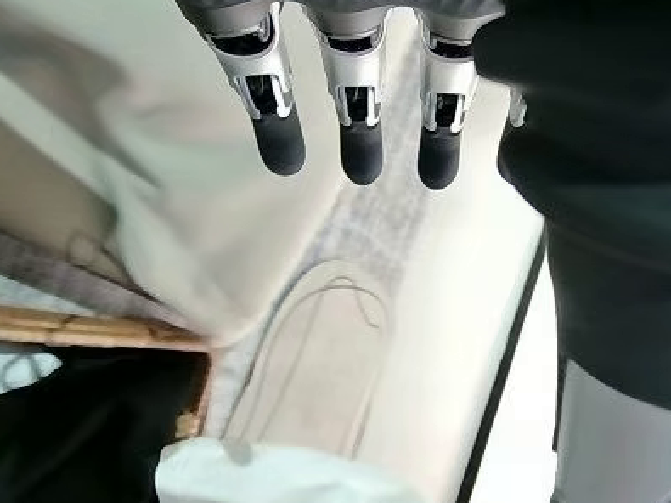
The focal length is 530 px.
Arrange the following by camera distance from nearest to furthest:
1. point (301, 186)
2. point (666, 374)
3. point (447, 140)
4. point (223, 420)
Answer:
point (666, 374)
point (447, 140)
point (301, 186)
point (223, 420)

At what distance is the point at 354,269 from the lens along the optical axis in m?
1.06

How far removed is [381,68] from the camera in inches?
5.98

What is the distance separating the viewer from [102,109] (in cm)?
32.8

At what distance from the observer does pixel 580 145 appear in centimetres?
6.0

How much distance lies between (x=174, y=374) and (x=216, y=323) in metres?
0.06

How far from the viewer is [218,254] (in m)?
0.44

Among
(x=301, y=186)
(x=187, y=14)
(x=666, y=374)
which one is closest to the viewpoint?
(x=666, y=374)

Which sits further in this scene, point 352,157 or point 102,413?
point 102,413

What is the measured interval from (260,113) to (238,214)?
25.1cm

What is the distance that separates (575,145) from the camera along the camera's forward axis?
0.198ft

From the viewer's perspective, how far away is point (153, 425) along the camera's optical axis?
460mm

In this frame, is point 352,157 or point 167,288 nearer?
point 352,157

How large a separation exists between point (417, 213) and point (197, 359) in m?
0.78

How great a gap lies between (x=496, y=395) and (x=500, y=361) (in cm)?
12.6

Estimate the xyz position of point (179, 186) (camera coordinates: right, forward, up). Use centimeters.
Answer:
(-10.3, 37.0, 4.3)

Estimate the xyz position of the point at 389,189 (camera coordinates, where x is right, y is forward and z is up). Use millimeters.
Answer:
(115, 1109, 130)

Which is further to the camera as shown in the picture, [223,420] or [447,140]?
[223,420]

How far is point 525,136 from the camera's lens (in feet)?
0.22

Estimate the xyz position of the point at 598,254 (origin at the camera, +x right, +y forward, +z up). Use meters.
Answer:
(0.033, 0.063, 0.000)

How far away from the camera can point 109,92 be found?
12.16 inches

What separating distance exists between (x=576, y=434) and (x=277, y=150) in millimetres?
117

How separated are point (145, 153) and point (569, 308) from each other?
12.67 inches
